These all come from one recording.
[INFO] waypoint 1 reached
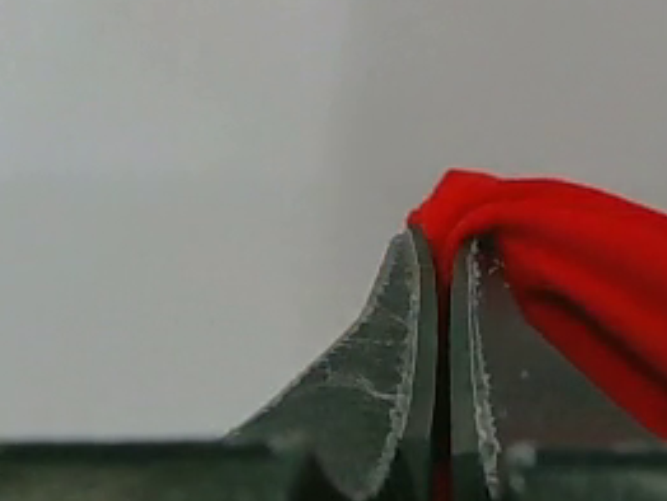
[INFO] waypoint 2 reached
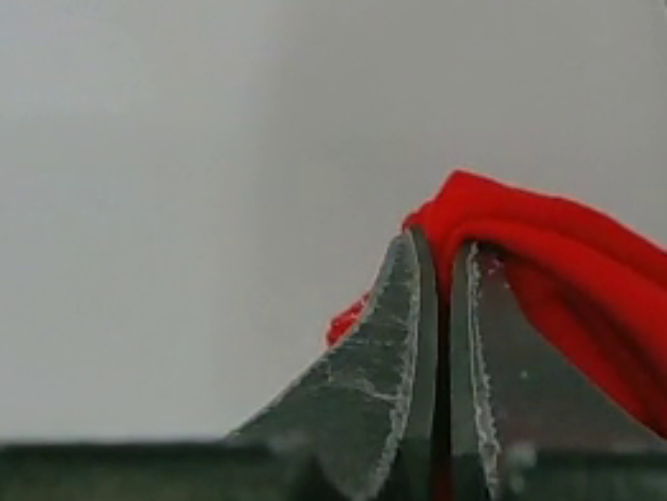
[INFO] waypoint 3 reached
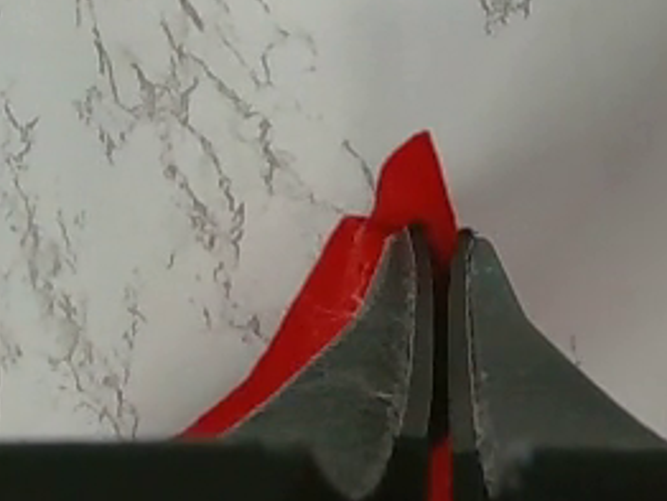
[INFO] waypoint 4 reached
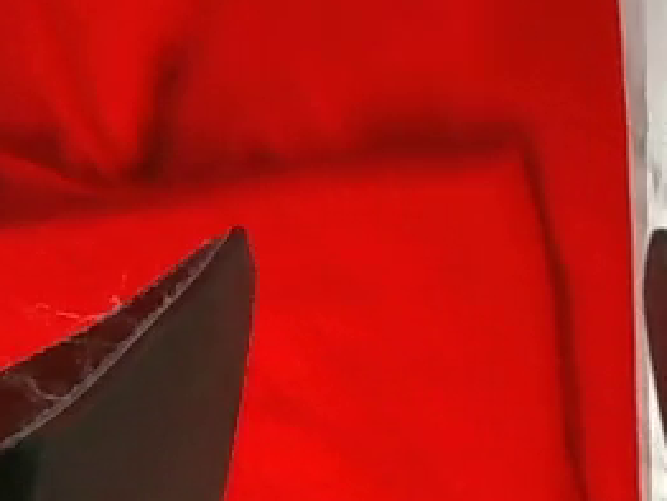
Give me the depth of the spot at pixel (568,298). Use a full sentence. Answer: The spot at pixel (568,298) sits 21.5 cm from the camera.
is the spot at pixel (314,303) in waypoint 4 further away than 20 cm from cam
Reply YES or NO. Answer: YES.
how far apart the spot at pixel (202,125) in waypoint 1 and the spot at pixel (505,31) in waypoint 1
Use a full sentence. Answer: The 3D distance between the spot at pixel (202,125) in waypoint 1 and the spot at pixel (505,31) in waypoint 1 comes to 23.9 cm.
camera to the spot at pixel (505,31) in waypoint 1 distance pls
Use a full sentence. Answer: By my estimate, the spot at pixel (505,31) in waypoint 1 is 73.8 cm from the camera.
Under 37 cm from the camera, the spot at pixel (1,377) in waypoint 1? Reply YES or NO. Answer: NO.
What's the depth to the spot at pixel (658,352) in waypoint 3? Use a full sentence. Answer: Seen from the camera, the spot at pixel (658,352) in waypoint 3 lies at a depth of 22.6 cm.
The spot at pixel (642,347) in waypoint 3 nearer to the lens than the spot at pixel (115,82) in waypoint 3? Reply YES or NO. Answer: YES.
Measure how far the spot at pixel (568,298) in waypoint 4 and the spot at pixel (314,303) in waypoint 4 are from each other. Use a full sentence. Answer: The Euclidean distance from the spot at pixel (568,298) in waypoint 4 to the spot at pixel (314,303) in waypoint 4 measures 6.1 cm.
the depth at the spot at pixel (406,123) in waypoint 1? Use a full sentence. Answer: Relative to the camera, the spot at pixel (406,123) in waypoint 1 sits at a depth of 76.6 cm.
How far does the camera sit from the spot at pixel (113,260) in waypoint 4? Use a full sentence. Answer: The spot at pixel (113,260) in waypoint 4 appears at a camera distance of 25.6 cm.
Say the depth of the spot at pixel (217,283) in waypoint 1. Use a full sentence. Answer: In camera coordinates, the spot at pixel (217,283) in waypoint 1 has a depth of 81.4 cm.
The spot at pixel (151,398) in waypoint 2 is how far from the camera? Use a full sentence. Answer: The spot at pixel (151,398) in waypoint 2 is at a depth of 89.4 cm.
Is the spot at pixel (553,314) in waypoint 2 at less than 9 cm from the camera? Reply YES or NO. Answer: NO.
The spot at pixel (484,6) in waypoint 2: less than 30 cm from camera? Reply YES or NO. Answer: NO.
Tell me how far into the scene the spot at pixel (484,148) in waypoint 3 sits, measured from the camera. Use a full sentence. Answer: The depth of the spot at pixel (484,148) in waypoint 3 is 23.6 cm.
